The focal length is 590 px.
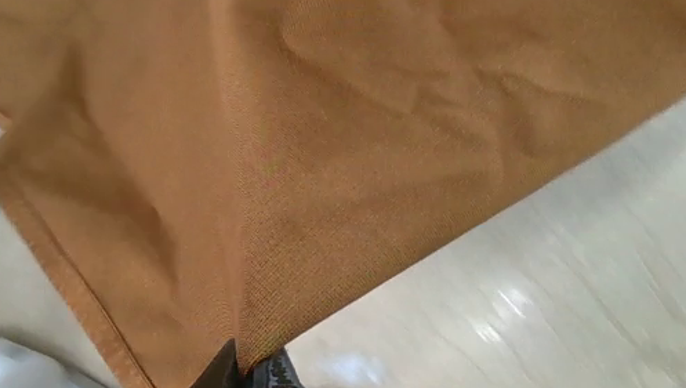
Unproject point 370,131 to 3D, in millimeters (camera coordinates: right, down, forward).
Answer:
(10, -24, 236)

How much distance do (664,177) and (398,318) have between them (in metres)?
0.128

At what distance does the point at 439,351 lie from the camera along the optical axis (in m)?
0.288

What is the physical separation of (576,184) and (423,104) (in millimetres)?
77

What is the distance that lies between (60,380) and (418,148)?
230 mm

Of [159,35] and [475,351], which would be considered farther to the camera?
[475,351]

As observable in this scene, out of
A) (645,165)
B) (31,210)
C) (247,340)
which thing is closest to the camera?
(247,340)

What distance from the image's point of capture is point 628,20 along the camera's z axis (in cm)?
23.1

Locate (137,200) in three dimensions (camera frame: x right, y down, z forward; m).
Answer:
(-0.099, 0.003, 0.277)

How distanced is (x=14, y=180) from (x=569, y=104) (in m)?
0.252

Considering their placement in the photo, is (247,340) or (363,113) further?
(363,113)

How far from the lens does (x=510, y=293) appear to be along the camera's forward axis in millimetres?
277

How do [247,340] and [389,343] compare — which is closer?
[247,340]

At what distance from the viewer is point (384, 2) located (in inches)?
9.45

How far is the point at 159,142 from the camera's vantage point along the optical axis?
268 mm

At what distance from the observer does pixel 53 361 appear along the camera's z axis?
1.013ft

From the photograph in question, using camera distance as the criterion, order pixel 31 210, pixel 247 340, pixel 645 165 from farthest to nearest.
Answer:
1. pixel 31 210
2. pixel 645 165
3. pixel 247 340

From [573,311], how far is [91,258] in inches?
8.96

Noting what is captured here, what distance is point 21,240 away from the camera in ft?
0.983

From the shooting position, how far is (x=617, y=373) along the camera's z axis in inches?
11.03

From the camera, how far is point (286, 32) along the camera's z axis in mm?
240

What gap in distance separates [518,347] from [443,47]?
142 millimetres

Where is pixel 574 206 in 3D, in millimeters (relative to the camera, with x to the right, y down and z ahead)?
(98, 6, 265)
